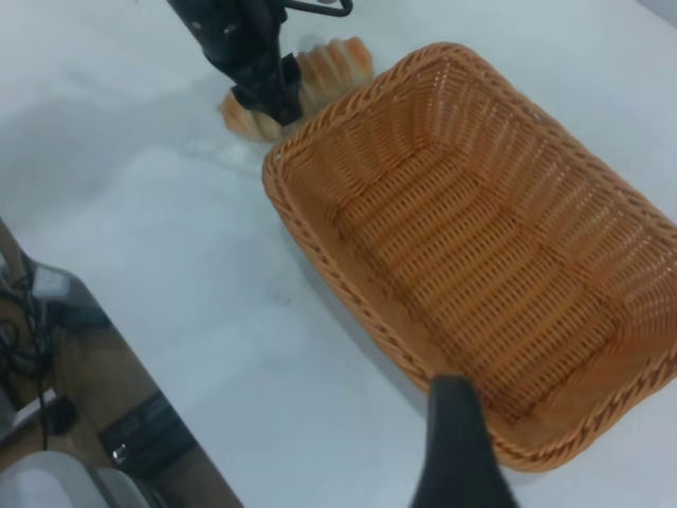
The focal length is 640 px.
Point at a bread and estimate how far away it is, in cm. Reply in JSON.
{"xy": [336, 68], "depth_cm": 55.6}
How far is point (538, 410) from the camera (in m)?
0.454
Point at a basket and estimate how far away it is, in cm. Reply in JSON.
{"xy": [492, 254], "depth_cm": 51.1}
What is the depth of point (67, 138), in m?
0.596
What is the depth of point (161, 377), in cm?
50.2
